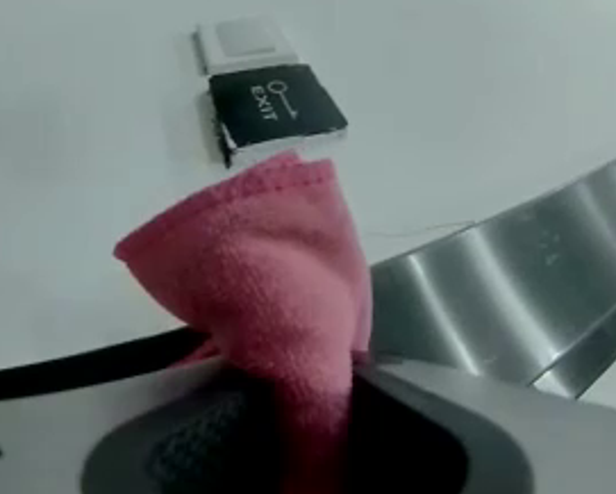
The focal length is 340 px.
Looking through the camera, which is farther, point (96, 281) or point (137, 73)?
point (137, 73)

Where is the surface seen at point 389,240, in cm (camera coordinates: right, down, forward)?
(4.9, -0.3, 20.5)

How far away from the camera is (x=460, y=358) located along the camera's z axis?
0.136m

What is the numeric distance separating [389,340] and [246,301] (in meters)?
0.071

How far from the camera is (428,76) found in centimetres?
29.3

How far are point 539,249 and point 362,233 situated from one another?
0.330 ft

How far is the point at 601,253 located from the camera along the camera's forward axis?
16.6cm

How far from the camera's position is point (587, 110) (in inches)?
11.81

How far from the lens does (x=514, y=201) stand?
227 millimetres

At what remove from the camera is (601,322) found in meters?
0.148

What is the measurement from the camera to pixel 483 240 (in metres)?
0.165

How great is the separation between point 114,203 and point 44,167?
2.79 inches

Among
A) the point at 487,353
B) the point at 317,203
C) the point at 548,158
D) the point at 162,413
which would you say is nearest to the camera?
the point at 162,413

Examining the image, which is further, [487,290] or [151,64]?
[151,64]

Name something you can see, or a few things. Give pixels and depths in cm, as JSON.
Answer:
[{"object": "cloth", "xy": [267, 278], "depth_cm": 9.0}]

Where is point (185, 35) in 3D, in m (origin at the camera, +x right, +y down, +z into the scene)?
(-0.127, -0.209, 0.292)

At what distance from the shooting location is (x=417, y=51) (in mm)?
312

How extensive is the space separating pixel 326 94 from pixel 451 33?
9.01 inches
